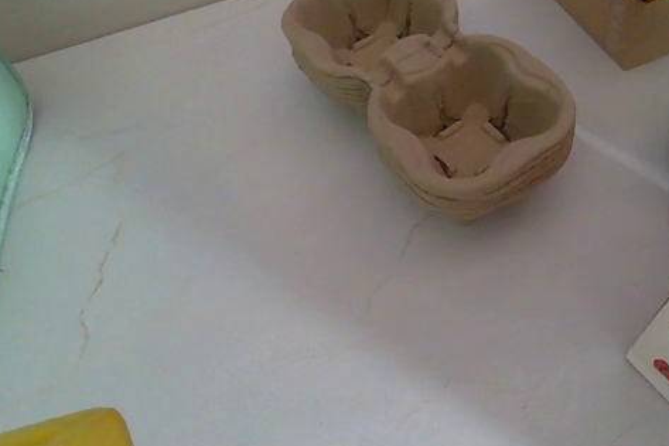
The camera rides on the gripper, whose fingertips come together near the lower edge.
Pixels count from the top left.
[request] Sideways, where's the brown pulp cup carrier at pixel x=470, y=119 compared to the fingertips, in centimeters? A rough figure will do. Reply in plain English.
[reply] The side offset from the fingertips to the brown pulp cup carrier at pixel x=470, y=119 works out to 4 centimeters right.
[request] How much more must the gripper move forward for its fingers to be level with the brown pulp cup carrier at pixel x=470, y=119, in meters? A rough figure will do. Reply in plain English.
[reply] Counting only the direction the gripper points, the brown pulp cup carrier at pixel x=470, y=119 is ahead of the jaw tips by 0.29 meters.
